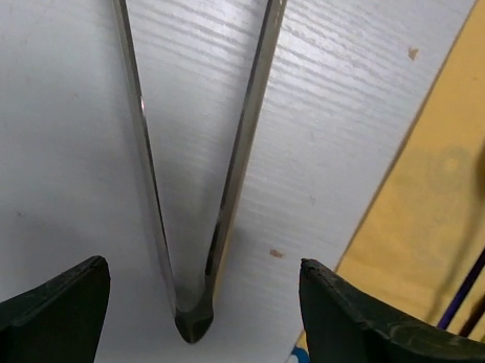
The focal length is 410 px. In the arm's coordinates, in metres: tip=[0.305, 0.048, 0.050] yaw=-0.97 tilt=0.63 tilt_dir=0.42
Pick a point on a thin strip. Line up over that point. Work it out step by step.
Thin strip: at (194, 322)
Spot straight below the gripper: (194, 235)
Offset right in the picture ≈ -0.001 m
Offset up in the picture ≈ -0.045 m
Picture right, in the arm's axes = (cos(yaw), sin(yaw)) = (cos(-0.97), sin(-0.97)) = (0.565, -0.825)
Picture up, in the arm's axes = (-sin(yaw), cos(yaw)) = (0.825, 0.565)
Move = offset right × picture right + offset up × picture up = -0.001 × (0.565, -0.825) + (-0.045) × (0.825, 0.565) = (-0.038, -0.025) m
Target = tip + move = (0.305, 0.048) + (-0.038, -0.025) = (0.267, 0.023) m
Length of the move = √((-0.038)² + (-0.025)²) = 0.045 m
Lined up to begin with (within 0.02 m)? 0.045 ≥ 0.02, so no
